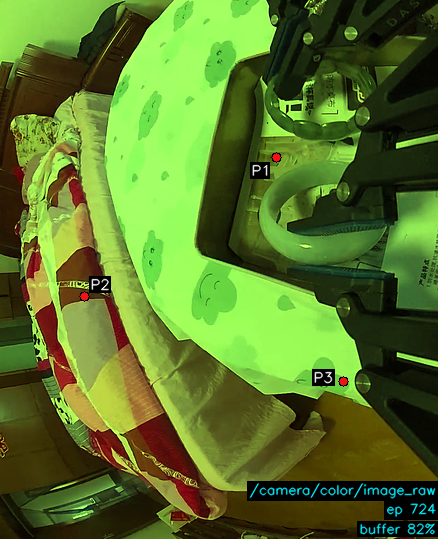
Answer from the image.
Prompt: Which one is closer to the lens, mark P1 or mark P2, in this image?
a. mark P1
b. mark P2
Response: a. mark P1

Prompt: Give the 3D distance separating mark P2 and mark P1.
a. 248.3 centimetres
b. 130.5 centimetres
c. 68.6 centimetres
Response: c. 68.6 centimetres

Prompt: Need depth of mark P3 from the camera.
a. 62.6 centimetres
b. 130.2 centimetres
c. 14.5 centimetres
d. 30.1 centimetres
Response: c. 14.5 centimetres

